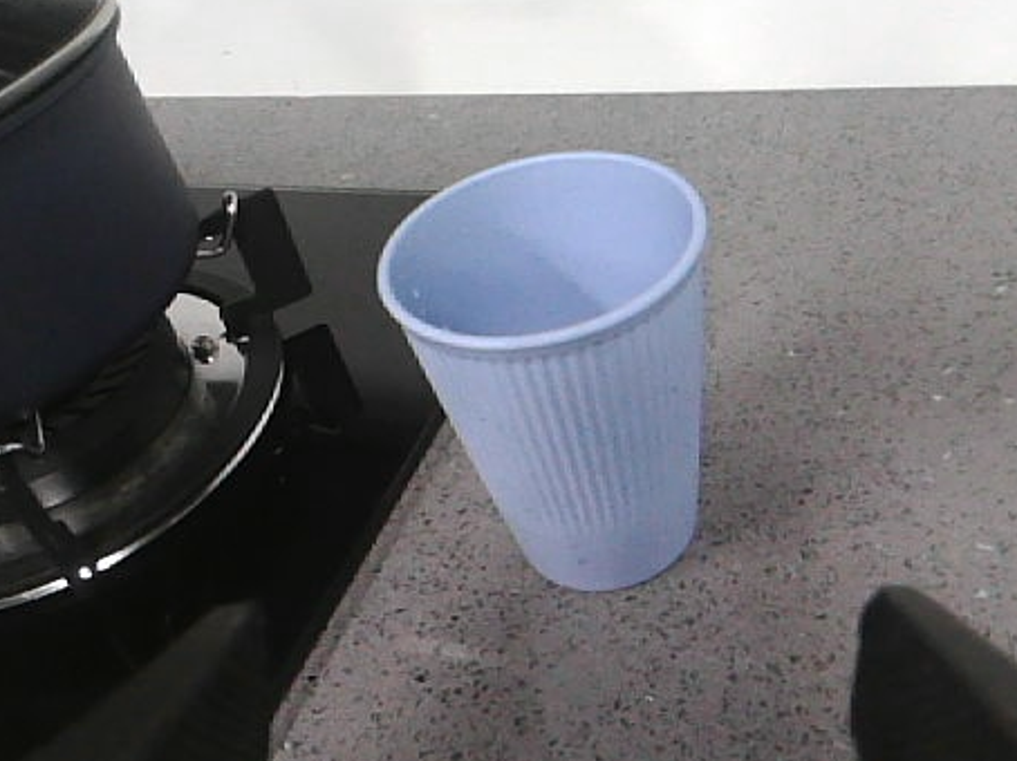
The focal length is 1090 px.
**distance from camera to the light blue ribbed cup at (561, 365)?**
9.6 in

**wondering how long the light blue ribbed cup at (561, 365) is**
4.7 in

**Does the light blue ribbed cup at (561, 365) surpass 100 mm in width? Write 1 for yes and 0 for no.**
0

